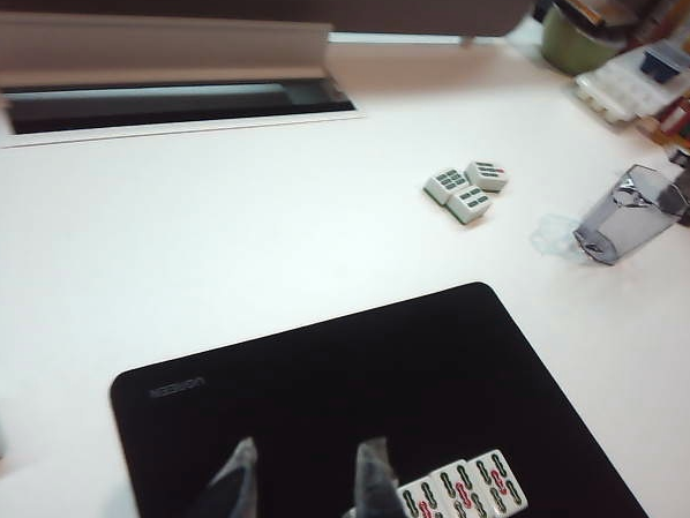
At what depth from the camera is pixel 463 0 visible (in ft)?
2.58

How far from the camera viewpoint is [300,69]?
2.258 ft

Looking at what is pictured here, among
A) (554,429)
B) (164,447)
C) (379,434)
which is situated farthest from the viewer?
(554,429)

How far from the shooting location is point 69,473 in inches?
12.54

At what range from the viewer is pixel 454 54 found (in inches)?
34.31

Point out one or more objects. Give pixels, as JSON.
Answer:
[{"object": "clear plastic cup", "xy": [630, 215]}]

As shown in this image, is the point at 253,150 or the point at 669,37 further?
the point at 669,37

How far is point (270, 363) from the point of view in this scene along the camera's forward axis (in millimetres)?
405

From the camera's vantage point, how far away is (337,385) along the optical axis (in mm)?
413

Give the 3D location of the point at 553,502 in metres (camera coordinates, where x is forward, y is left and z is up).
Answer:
(0.412, -0.165, -0.193)

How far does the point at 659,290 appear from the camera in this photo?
64.8 centimetres

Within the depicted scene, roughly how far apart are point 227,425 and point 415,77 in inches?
23.38

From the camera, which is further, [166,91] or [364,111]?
[364,111]

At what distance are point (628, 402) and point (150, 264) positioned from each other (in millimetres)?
463

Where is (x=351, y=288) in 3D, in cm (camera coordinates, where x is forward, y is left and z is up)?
(48.3, -0.6, -2.8)

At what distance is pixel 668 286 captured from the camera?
66.0 cm

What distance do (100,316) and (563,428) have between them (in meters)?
0.39

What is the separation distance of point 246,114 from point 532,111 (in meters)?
0.49
